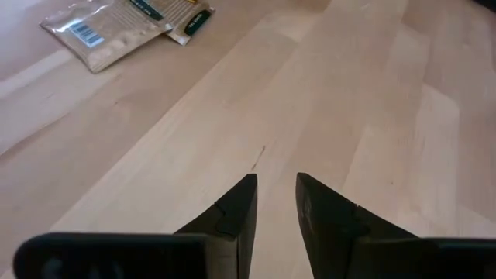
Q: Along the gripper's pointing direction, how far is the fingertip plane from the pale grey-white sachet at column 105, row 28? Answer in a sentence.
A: The along-axis distance from the fingertips to the pale grey-white sachet at column 105, row 28 works out to 115 millimeters.
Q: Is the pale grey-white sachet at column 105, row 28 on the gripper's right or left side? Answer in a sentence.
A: To line up with the pale grey-white sachet at column 105, row 28, the gripper must shift left.
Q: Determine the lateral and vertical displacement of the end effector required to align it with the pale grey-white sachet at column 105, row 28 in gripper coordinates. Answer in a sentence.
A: In the gripper's own frame, pointing the fingers straight at the pale grey-white sachet at column 105, row 28 calls for a shift of 124 millimeters to the left and 72 millimeters up.
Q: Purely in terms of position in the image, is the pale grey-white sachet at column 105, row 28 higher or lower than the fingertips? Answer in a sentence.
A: The pale grey-white sachet at column 105, row 28 is higher in the image.
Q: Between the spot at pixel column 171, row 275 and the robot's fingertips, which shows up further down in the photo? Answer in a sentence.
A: In the photo, the spot at pixel column 171, row 275 appears further down.
